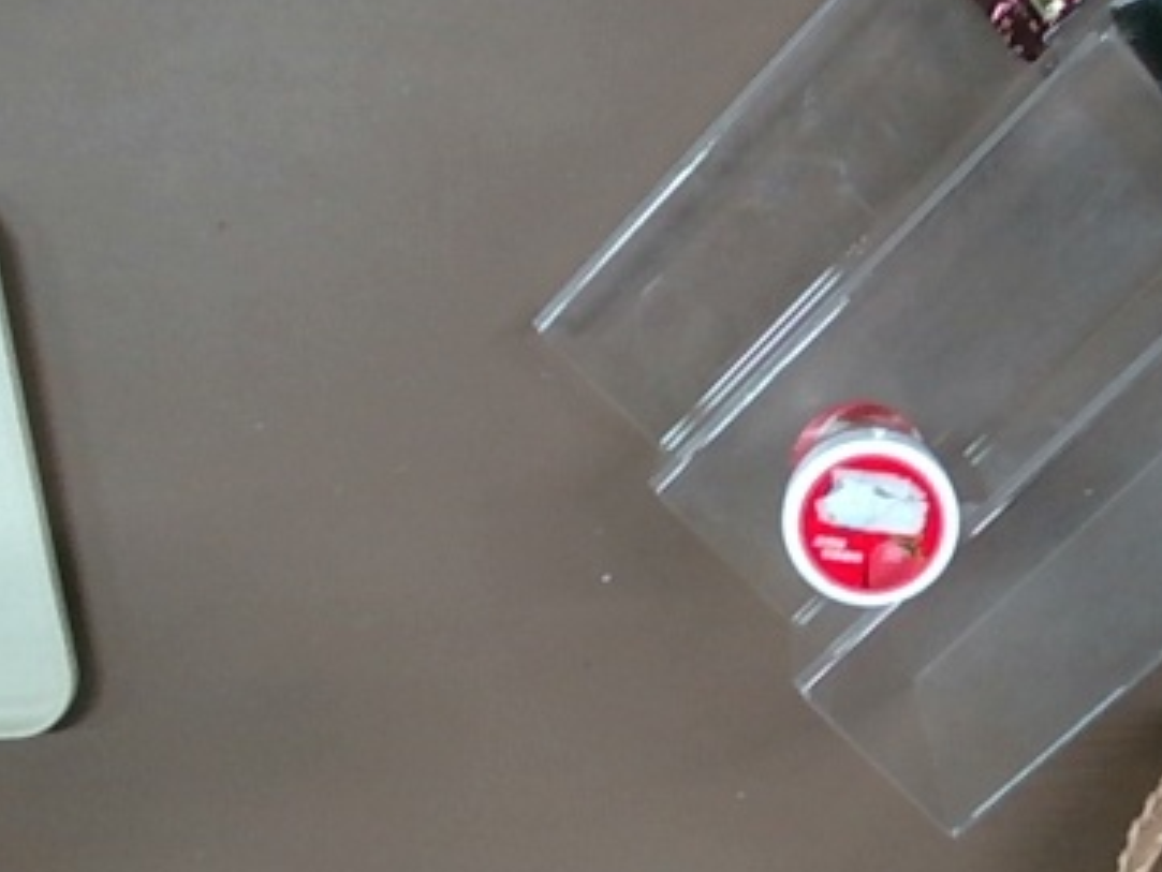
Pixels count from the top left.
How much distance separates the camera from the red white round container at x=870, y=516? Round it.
around 15 inches
